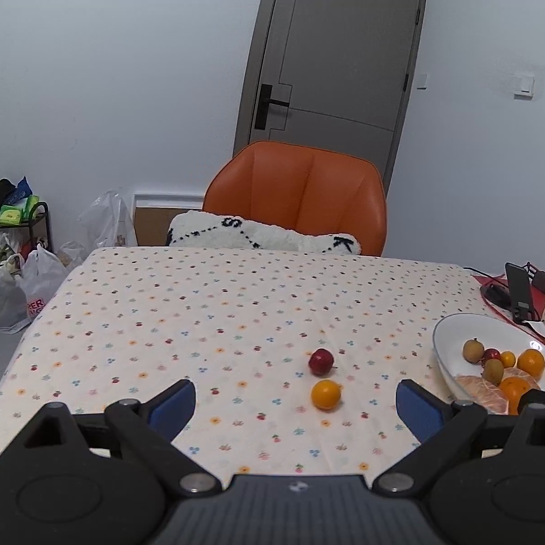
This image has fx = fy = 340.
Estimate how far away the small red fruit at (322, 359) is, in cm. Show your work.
Physical span ≈ 2.5 cm
Edge pixels: (311, 372), (330, 352)
Span in pixels = sqrt((330 - 311)^2 + (372 - 352)^2) = 28 px
Depth = focal length * physical span / span in pixels = 340 * 2.5 / 28 = 30.4 cm
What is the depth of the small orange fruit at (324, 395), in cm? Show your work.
Physical span ≈ 2.6 cm
Edge pixels: (317, 408), (333, 381)
Span in pixels = sqrt((333 - 317)^2 + (408 - 381)^2) = 31 px
Depth = focal length * physical span / span in pixels = 340 * 2.6 / 31 = 28.5 cm
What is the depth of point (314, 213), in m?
0.87
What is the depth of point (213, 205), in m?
0.83
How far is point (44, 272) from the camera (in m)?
1.12
